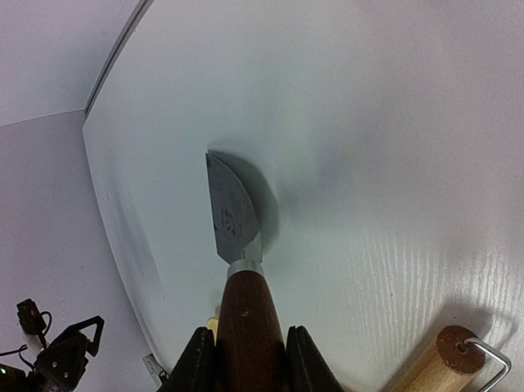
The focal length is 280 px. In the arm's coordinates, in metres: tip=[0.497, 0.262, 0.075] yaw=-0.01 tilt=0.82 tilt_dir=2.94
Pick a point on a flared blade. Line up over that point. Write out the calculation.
Flared blade: pixel (232, 216)
Spot straight below the gripper: (361, 259)
Offset right in the image ≈ -0.102 m
Offset up in the image ≈ -0.003 m
Image right, in the arm's axes = (cos(yaw), sin(yaw)) = (cos(-0.01), sin(-0.01)) = (1.000, -0.010)
Image up, in the arm's axes = (-sin(yaw), cos(yaw)) = (0.010, 1.000)
Move = offset right × image right + offset up × image up = -0.102 × (1.000, -0.010) + (-0.003) × (0.010, 1.000) = (-0.102, -0.002) m
New position = tip + move = (0.497, 0.262) + (-0.102, -0.002) = (0.395, 0.260) m
Length of the move = √((-0.102)² + (-0.002)²) = 0.102 m
Lined up already (within 0.02 m)? 0.102 ≥ 0.02, so no
